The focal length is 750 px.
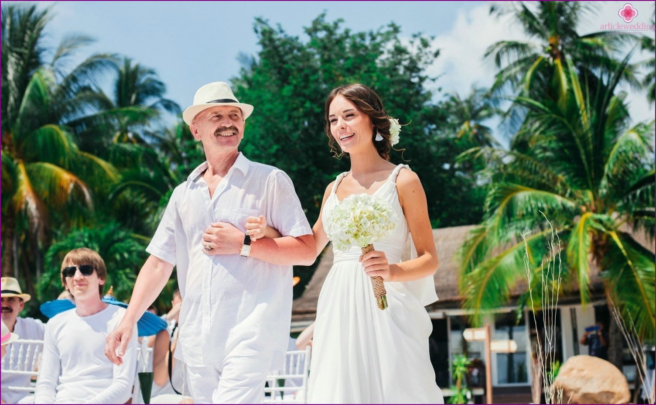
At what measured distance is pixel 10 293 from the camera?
8.26m

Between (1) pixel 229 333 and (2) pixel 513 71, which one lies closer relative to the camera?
(1) pixel 229 333

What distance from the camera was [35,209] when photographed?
27047 mm

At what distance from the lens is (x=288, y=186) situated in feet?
14.2

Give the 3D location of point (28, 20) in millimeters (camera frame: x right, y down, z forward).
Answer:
(-12888, -7838, 32094)

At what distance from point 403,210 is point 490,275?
15.1m

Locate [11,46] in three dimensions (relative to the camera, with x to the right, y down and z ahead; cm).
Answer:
(-1326, -654, 3120)

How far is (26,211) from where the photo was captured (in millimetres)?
28453

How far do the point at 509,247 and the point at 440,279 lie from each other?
8.06 feet

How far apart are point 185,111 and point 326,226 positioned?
1070 millimetres

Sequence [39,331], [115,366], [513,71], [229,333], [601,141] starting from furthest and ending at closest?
[513,71], [601,141], [39,331], [115,366], [229,333]

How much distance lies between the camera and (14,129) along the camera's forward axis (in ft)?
94.3

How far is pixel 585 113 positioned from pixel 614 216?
152 inches

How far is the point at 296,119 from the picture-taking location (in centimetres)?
2544

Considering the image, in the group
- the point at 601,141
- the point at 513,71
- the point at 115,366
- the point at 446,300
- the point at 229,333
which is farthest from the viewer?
the point at 513,71

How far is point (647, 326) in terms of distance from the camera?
688 inches

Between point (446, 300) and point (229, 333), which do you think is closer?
point (229, 333)

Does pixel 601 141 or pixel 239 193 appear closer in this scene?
pixel 239 193

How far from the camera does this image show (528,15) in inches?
1166

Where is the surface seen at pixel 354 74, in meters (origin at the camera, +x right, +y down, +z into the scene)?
(0.95, -4.59, 26.84)

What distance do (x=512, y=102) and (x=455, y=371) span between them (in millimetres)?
13338

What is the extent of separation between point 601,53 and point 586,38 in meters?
1.19

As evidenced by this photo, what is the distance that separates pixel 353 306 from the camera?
4.18 m
